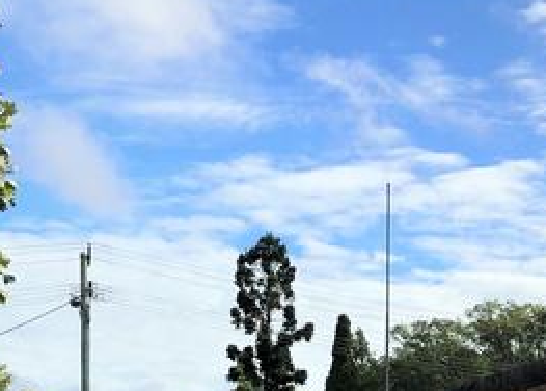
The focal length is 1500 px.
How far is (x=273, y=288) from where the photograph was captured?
63.8 metres

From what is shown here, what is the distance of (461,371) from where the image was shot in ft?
203

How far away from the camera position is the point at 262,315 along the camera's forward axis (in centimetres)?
6347

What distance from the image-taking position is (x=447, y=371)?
6171 cm

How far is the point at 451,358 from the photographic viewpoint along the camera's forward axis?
2453 inches

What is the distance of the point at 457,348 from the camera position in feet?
206
